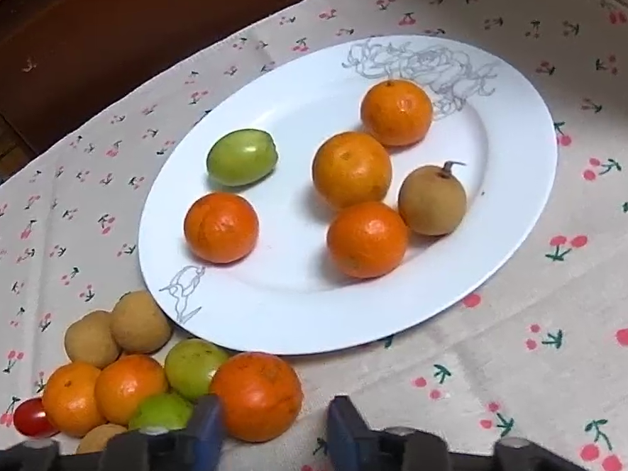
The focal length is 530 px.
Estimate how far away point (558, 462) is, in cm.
7.7
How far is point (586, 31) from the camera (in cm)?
21.9
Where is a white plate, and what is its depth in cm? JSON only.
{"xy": [283, 301], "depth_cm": 20.8}
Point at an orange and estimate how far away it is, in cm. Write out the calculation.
Position in the image: (260, 387)
Endpoints: (241, 354), (276, 436)
Apparent size = sqrt((276 - 241)**2 + (436 - 354)**2) = 89 px
True size ~ 3.0 cm
Distance = focal length * true size / apparent size = 530 * 3.0 / 89 = 17.9 cm
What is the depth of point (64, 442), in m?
0.22
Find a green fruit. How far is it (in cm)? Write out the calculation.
Position in the image: (243, 157)
Endpoints: (207, 169), (275, 146)
Apparent size = sqrt((275 - 207)**2 + (169 - 146)**2) = 72 px
True size ~ 3.6 cm
Distance = focal length * true size / apparent size = 530 * 3.6 / 72 = 26.5 cm
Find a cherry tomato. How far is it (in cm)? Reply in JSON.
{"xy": [30, 419], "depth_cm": 22.2}
